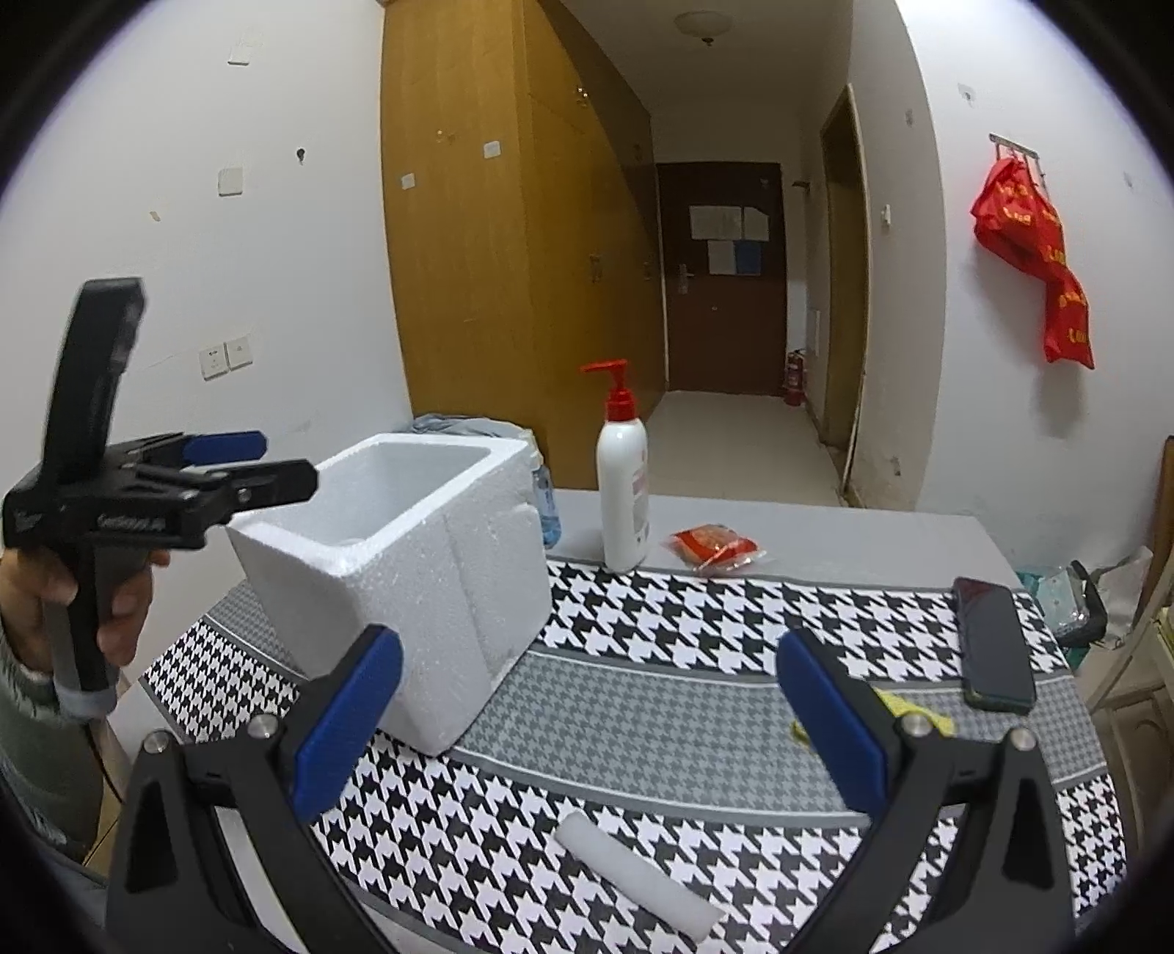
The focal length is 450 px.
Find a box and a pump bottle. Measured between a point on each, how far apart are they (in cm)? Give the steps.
Box: pixel (412, 558), depth ≈ 22.3 cm
Pump bottle: pixel (622, 485), depth ≈ 39.7 cm
Difference across the image ≈ 13.0 cm
Depth difference = 39.7 − 22.3 = 17.4 cm
Straight-line distance = √(difference across the image² + depth difference²) = √(13.0² + 17.4²) = 21.7 cm
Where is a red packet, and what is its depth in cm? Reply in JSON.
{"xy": [712, 547], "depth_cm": 42.7}
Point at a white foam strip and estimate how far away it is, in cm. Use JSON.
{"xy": [635, 874], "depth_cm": 17.7}
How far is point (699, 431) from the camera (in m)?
2.97
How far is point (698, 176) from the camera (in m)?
2.94
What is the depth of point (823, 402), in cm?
262.0
